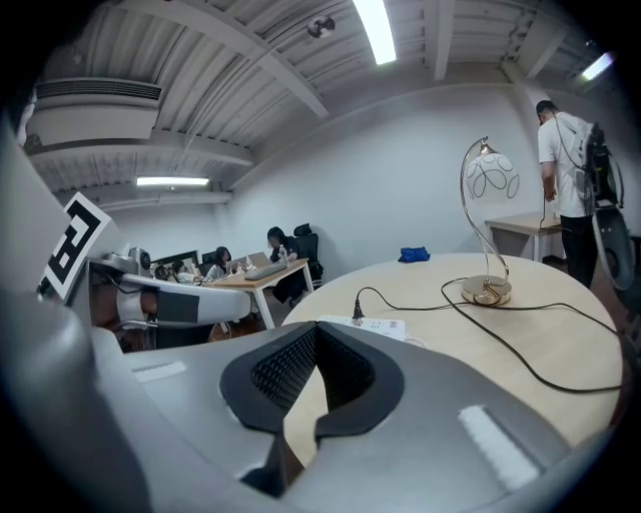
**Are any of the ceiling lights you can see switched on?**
Yes, they are on.

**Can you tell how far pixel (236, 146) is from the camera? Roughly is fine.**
It's 2.1 m away.

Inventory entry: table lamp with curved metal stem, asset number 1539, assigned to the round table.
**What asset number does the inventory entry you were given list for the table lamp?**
The entry lists asset number 1539.

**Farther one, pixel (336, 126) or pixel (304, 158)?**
The farther one is pixel (304, 158).

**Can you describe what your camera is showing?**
A gripper is held over a round, light wood table with a lamp, a power strip, a black cord and a small blue item on it, in a white-walled office where a few people are sitting at desks and one is standing.

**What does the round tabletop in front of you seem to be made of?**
It seems to be made of light-coloured wood or a wood-look laminate.

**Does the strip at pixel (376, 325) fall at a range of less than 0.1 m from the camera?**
nope

